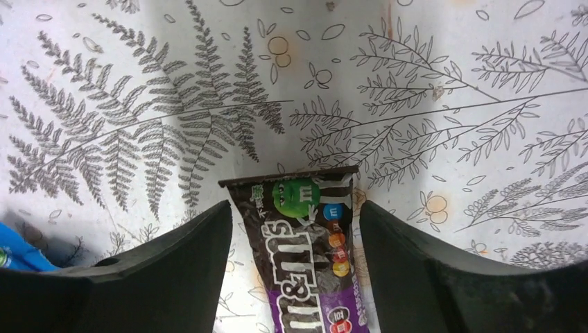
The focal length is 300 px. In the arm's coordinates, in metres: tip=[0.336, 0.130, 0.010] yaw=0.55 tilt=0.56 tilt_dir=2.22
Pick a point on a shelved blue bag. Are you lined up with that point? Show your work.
Shelved blue bag: at (21, 256)
Going straight down, the gripper lands at: (295, 206)
Gap right in the image ≈ -0.151 m
Gap up in the image ≈ -0.030 m
Image right, in the arm's axes = (cos(yaw), sin(yaw)) = (cos(0.55), sin(0.55)) = (0.853, 0.523)
Image up, in the arm's axes = (-sin(yaw), cos(yaw)) = (-0.523, 0.853)
Move = gap right * image right + gap up * image up = -0.151 * (0.853, 0.523) + (-0.030) * (-0.523, 0.853) = (-0.113, -0.105) m
Target = tip + move = (0.336, 0.130) + (-0.113, -0.105) = (0.223, 0.025) m
Distance to move = sqrt((-0.113)^2 + (-0.105)^2) = 0.154 m
Lined up (within 0.02 m)? 0.154 >= 0.02, so no
